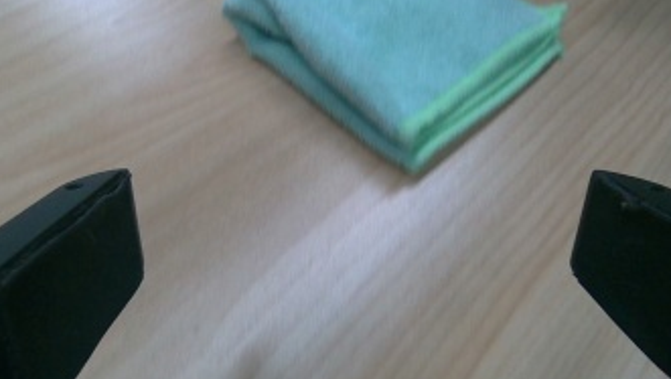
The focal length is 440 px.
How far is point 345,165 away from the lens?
0.617 ft

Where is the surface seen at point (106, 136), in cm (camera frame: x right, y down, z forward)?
(-10.2, -2.3, 19.3)

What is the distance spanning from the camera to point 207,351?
0.149 meters

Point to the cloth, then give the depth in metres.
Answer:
[400, 43], 0.206 metres

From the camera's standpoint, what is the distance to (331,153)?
191 mm

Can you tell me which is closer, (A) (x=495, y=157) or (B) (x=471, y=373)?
(B) (x=471, y=373)

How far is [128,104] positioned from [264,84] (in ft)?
0.209

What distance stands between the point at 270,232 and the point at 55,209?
107 millimetres

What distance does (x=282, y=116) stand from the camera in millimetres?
201

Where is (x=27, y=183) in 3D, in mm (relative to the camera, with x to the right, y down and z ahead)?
(-129, -3, 181)

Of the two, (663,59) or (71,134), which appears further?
(663,59)

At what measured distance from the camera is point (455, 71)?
20.1cm

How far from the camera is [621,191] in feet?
0.247

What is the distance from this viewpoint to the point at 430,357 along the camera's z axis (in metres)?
0.149

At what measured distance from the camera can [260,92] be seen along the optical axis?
0.683 ft

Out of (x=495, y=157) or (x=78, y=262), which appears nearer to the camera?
(x=78, y=262)

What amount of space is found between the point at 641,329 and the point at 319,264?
0.356 feet

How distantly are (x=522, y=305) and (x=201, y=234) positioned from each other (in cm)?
12.2
